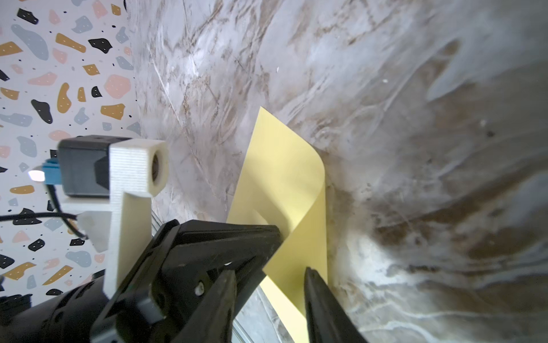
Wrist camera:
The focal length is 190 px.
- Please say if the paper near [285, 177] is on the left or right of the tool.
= right
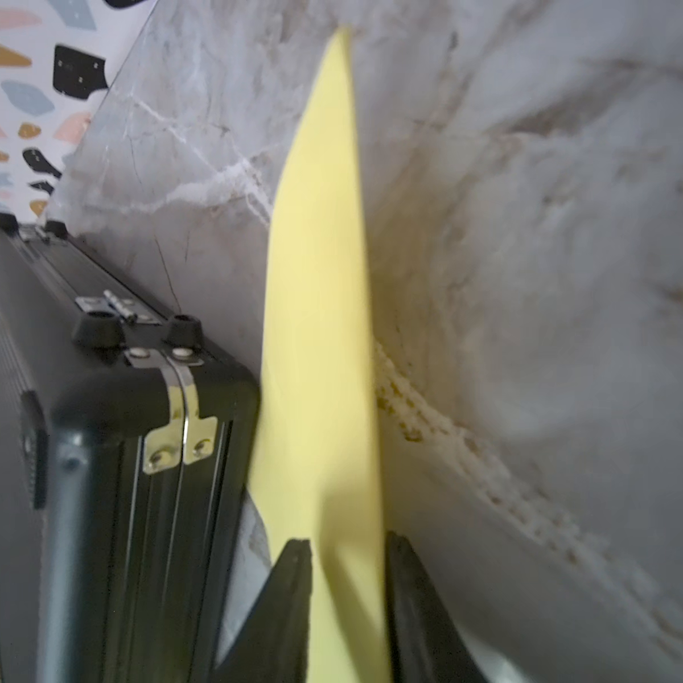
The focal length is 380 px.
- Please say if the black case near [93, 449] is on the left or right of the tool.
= left
